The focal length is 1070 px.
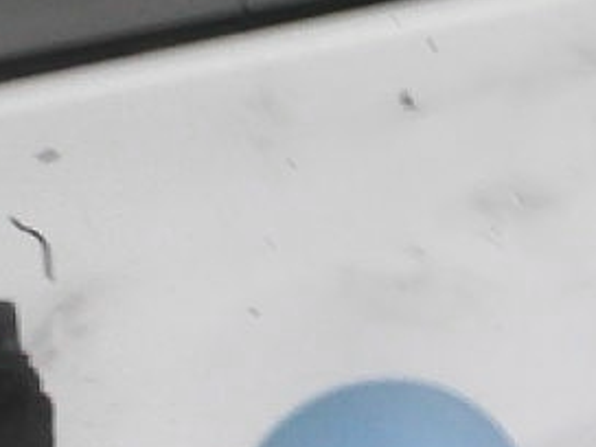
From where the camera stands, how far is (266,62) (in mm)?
473

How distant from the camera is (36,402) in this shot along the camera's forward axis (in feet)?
0.321

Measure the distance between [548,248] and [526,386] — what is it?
58 millimetres

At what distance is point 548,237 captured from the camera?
406 mm

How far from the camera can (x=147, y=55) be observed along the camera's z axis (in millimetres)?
482

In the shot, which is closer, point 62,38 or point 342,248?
point 342,248

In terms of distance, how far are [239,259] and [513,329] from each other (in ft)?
0.349

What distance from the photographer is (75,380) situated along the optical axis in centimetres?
39.4

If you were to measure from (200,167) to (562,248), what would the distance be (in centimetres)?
14.8

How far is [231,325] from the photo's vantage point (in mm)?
400

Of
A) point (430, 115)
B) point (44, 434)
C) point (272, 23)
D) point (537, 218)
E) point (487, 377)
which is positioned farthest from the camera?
point (272, 23)

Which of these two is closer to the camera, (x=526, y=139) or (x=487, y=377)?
(x=487, y=377)

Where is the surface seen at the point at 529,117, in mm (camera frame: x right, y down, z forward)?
(96, -44, 440)

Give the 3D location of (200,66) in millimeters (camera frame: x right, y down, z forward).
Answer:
(-42, -68, 476)

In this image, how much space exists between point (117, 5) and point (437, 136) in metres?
0.143

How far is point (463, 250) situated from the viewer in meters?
0.406

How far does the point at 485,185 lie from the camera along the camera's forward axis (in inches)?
16.66

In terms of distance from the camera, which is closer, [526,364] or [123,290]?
[526,364]

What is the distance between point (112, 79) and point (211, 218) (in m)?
0.089

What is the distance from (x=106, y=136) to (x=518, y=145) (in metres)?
0.169

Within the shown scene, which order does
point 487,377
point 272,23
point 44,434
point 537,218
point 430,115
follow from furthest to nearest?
point 272,23 → point 430,115 → point 537,218 → point 487,377 → point 44,434

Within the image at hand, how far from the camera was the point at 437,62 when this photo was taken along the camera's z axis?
1.521 feet

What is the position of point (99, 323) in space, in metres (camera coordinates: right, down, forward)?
(-0.070, 0.035, 0.406)
